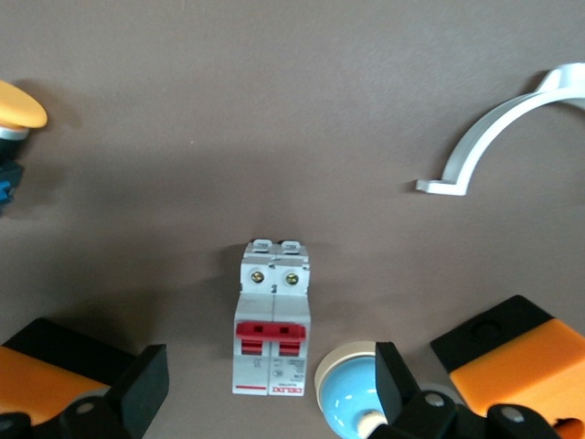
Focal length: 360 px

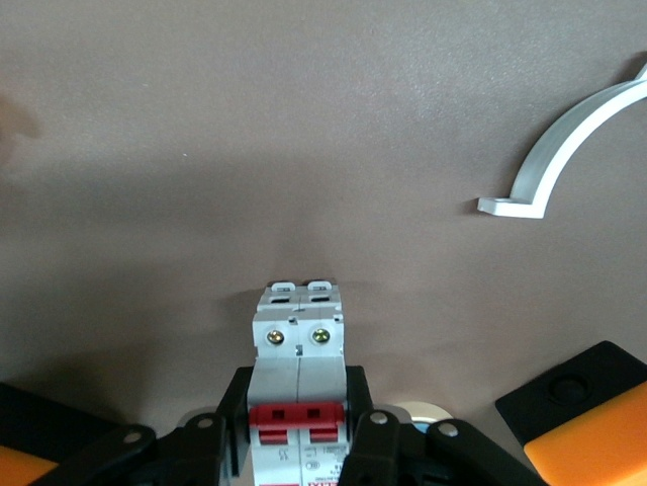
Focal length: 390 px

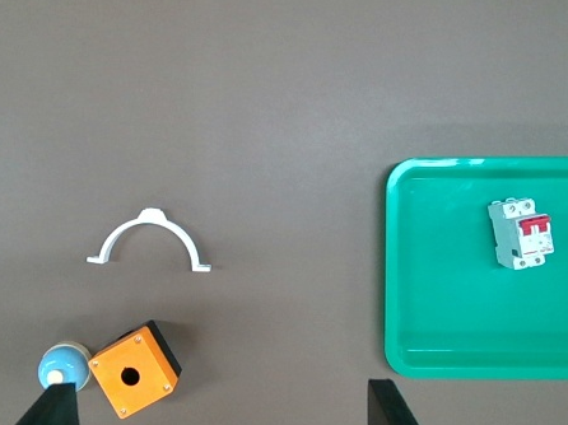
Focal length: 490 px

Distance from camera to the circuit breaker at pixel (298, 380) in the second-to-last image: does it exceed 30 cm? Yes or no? No
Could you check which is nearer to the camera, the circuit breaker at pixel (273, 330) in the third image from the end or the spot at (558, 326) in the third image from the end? The circuit breaker at pixel (273, 330) in the third image from the end
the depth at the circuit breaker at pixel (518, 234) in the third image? 56 cm
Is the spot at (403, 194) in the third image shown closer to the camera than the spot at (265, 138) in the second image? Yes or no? No
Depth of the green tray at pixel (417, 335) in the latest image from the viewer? 62 cm
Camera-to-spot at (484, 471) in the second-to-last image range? 9 cm
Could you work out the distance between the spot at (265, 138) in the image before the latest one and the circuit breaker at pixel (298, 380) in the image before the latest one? 10 cm
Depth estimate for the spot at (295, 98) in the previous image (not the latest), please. 17 cm
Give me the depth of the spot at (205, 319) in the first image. 24 cm
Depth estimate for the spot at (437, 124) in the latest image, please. 61 cm
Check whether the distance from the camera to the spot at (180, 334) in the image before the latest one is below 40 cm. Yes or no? Yes
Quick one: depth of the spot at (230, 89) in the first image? 20 cm
